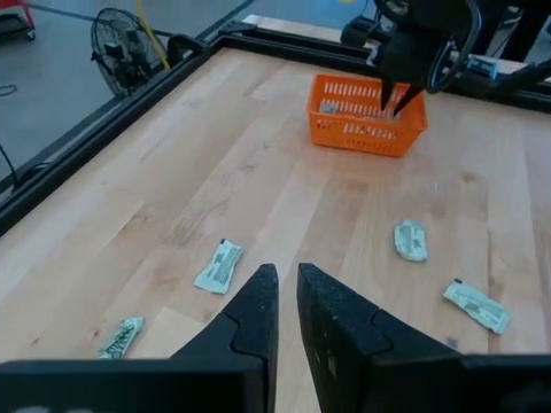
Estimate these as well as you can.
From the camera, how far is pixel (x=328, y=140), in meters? 0.503 m
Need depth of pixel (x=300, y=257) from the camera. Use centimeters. 39.0 cm
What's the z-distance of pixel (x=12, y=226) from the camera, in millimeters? 388 mm
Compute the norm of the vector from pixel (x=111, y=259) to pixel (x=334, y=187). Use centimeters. 27.1 cm
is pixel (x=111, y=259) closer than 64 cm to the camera Yes
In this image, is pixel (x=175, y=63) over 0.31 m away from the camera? Yes
